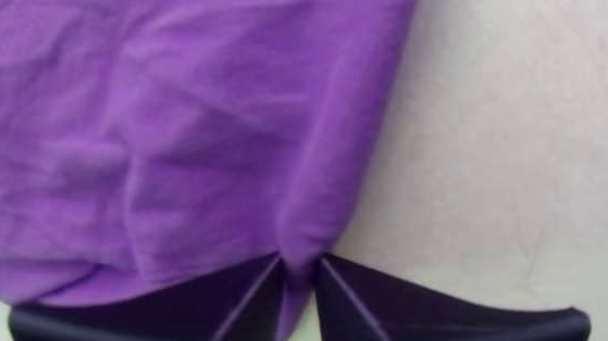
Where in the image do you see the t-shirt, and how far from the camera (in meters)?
(137, 110), 0.100 meters

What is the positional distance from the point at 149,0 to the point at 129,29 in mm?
11

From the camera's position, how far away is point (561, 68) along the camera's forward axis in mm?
80

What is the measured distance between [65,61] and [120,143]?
0.04 metres

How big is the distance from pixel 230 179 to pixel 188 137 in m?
0.02

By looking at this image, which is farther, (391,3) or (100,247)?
(100,247)

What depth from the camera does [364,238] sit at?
0.11 metres

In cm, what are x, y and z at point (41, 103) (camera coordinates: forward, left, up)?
(10.8, 9.3, 2.3)

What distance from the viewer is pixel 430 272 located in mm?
107

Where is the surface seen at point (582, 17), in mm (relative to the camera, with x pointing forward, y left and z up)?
(74, -76, 41)

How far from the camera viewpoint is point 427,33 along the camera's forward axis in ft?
0.29

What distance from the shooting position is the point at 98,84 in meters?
0.10

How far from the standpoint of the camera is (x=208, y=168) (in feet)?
0.33

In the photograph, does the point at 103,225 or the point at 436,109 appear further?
the point at 103,225

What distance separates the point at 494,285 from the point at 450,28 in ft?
0.26

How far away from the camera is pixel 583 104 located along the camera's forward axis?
3.20 inches

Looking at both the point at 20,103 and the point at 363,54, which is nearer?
the point at 363,54

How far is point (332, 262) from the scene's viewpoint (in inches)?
3.49
